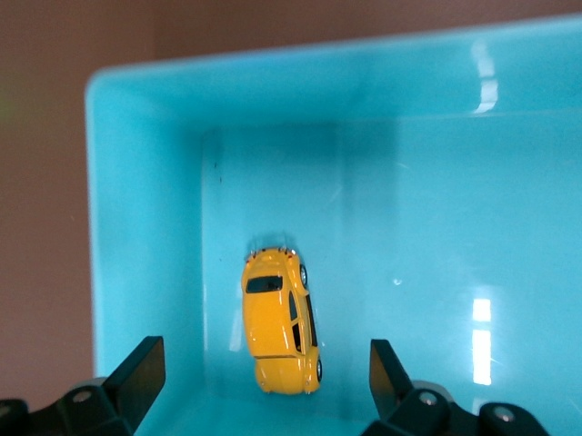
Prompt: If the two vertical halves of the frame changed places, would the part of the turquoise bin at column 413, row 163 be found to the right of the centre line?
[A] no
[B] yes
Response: [A] no

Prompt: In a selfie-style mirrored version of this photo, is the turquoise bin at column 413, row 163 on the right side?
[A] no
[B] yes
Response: [A] no

